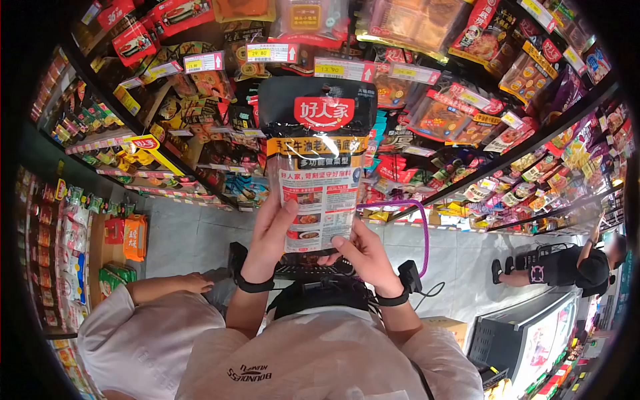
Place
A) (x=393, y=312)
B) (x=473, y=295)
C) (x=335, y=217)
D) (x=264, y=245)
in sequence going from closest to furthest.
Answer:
(x=264, y=245), (x=335, y=217), (x=393, y=312), (x=473, y=295)

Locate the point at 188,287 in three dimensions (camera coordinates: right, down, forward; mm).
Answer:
(-506, 304, 573)

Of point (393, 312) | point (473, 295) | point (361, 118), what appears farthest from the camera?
point (473, 295)

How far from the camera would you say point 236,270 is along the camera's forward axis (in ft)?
1.02

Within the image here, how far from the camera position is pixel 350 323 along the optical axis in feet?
1.19

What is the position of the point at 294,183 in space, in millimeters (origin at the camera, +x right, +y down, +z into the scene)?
(-39, -23, 235)

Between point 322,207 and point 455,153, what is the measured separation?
0.76 meters

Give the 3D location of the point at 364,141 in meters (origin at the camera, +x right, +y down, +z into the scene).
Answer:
(0.045, -0.077, 0.243)

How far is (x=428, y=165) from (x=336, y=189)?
0.85m

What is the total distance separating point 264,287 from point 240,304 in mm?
70

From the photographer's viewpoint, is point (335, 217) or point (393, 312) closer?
point (335, 217)

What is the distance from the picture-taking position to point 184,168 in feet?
2.49

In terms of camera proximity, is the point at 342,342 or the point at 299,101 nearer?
the point at 299,101

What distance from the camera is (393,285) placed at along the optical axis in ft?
1.03

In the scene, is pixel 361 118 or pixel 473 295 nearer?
pixel 361 118

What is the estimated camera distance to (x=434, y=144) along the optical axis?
0.90 m

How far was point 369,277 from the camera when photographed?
0.974 ft

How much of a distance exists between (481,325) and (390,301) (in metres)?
1.93

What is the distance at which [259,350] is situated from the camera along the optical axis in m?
0.25

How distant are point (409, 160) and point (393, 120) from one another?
305 mm

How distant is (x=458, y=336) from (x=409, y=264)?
145.3 centimetres

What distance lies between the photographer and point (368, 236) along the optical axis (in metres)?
0.31

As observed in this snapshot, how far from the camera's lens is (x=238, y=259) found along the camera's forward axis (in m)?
0.31
